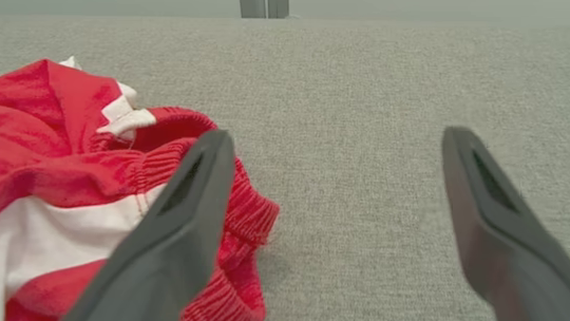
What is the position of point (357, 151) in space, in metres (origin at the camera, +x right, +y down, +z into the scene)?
(0.042, -0.005, 0.297)

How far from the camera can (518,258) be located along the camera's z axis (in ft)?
0.243

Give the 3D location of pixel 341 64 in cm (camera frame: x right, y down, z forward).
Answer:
(4.2, -7.1, 38.1)

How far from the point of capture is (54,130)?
269mm

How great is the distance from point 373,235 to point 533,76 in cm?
21.2

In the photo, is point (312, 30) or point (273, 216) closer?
point (273, 216)

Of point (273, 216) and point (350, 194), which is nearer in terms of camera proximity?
point (273, 216)

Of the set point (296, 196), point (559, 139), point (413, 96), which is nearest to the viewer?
point (296, 196)

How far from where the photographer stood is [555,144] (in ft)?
0.997

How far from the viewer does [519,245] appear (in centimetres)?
7.6

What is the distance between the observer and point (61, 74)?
29.7 cm

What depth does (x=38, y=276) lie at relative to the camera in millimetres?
174

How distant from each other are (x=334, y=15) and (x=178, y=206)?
0.728 meters

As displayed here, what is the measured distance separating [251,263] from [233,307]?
0.149 feet

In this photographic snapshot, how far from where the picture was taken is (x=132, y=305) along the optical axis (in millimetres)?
71

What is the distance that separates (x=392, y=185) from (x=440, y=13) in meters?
0.557

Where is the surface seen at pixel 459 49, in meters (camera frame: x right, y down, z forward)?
(0.143, -0.091, 0.410)

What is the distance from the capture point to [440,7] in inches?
29.20

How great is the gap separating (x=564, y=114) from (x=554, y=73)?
6.3cm

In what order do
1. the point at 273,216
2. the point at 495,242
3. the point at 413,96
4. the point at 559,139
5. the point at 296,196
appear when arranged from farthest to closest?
1. the point at 413,96
2. the point at 559,139
3. the point at 296,196
4. the point at 273,216
5. the point at 495,242

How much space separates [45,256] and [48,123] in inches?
5.12

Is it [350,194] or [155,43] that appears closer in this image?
[350,194]

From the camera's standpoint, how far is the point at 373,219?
0.257 m
